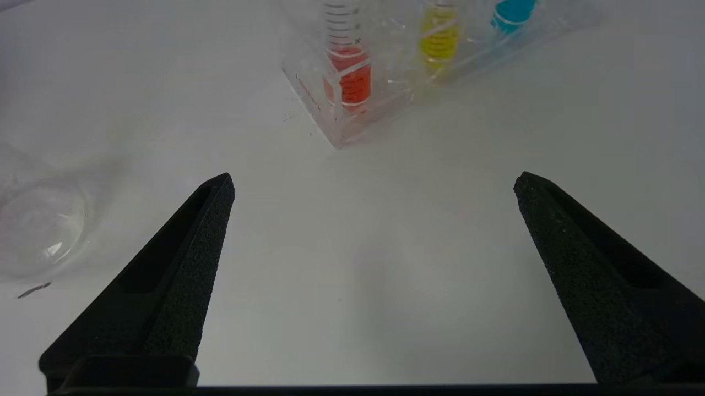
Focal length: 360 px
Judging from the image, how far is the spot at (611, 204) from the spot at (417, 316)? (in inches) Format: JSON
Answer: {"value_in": 6.6}
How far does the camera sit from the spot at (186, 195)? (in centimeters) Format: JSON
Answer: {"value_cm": 25.3}
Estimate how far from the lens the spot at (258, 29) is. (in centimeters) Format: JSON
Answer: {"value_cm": 30.6}
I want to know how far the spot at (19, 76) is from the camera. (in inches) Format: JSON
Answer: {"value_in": 11.1}
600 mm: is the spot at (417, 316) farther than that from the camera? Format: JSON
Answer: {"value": false}
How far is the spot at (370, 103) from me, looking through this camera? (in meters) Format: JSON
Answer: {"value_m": 0.282}
